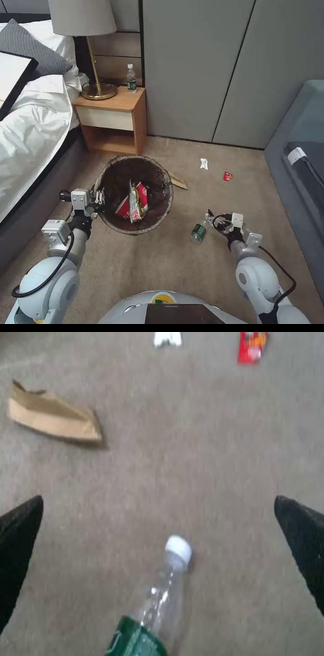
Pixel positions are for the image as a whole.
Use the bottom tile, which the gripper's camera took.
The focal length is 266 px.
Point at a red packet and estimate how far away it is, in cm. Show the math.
Position in the image: (252, 344)
Edge pixels: (239, 344), (265, 346)
Span in the image = sqrt((265 - 239)^2 + (346 - 344)^2) = 26 px
Real span: about 4.7 cm
Depth = focal length * real span / span in the image = 266 * 4.7 / 26 = 48.1 cm
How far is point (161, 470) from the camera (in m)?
0.391
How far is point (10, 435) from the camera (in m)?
0.508
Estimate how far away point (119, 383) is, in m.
0.510
